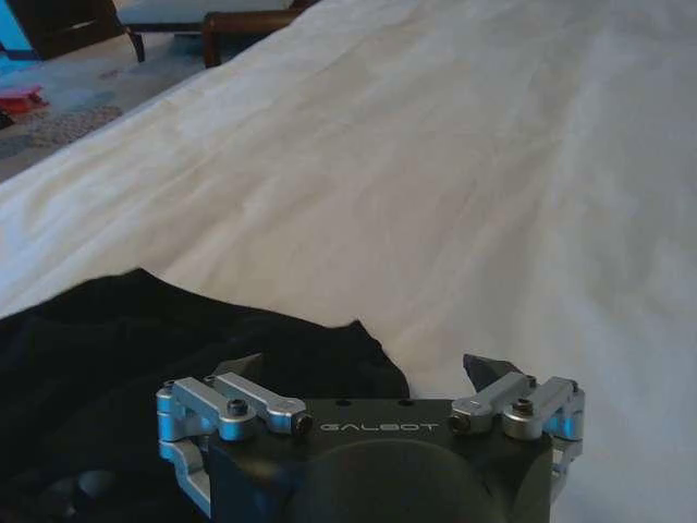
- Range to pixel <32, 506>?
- 21cm
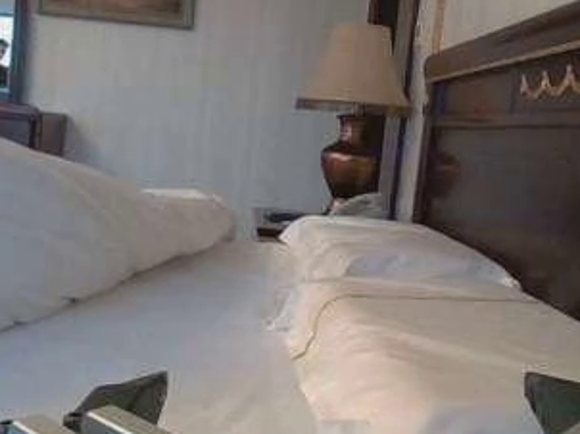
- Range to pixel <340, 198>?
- 286cm
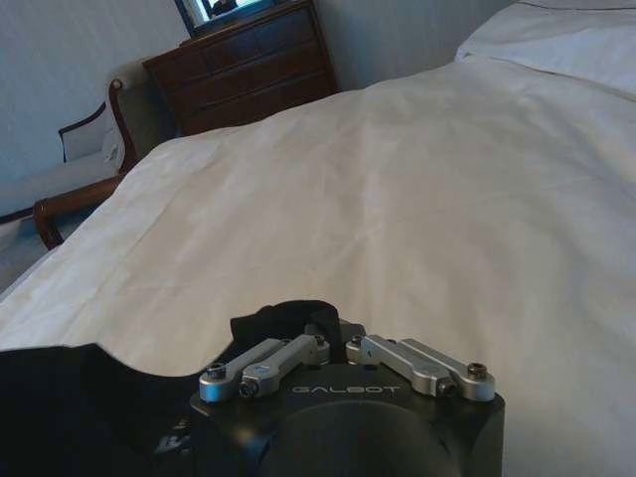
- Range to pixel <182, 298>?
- 48cm
